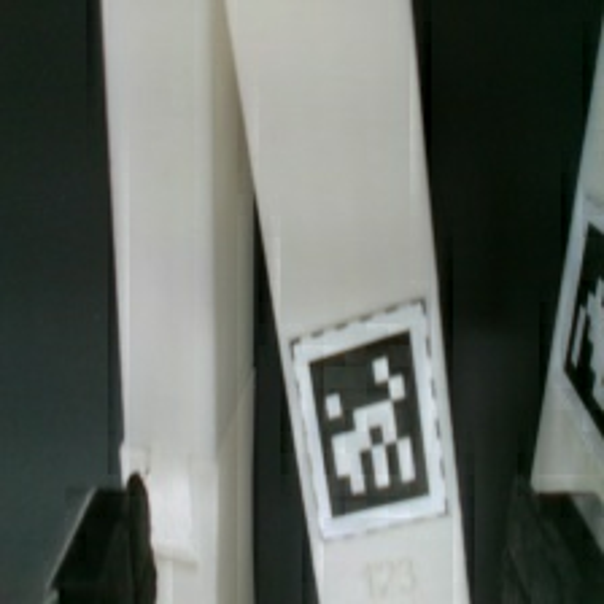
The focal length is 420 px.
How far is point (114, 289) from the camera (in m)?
0.12
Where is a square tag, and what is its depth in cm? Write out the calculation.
Pixel: (365, 389)
Endpoints: (306, 431), (434, 411)
Size in the image = √((434 - 306)² + (431 - 411)²) = 130 px
Actual size ≈ 2.5 cm
Distance from the camera = focal length · actual size / size in the image = 420 · 2.5 / 130 = 8.1 cm
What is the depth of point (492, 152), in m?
0.10
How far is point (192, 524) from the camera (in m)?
0.09
